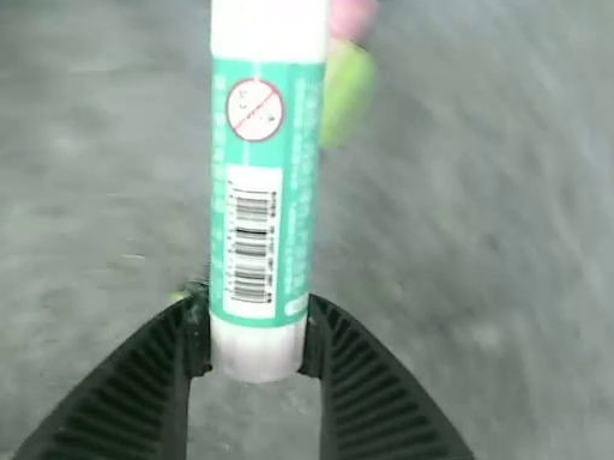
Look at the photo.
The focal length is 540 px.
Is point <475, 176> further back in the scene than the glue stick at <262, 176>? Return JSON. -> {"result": true}
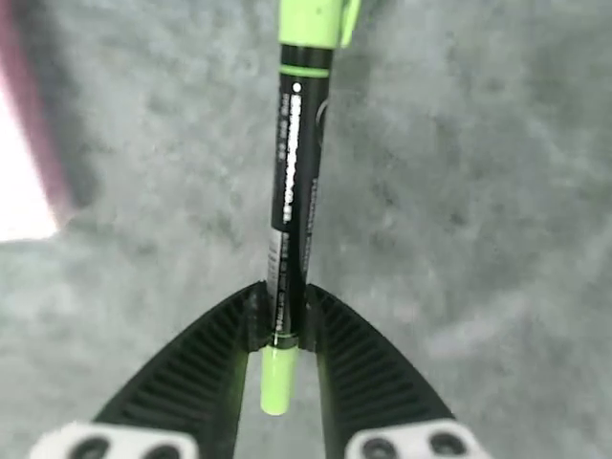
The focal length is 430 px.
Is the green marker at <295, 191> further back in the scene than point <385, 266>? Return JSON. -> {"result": false}
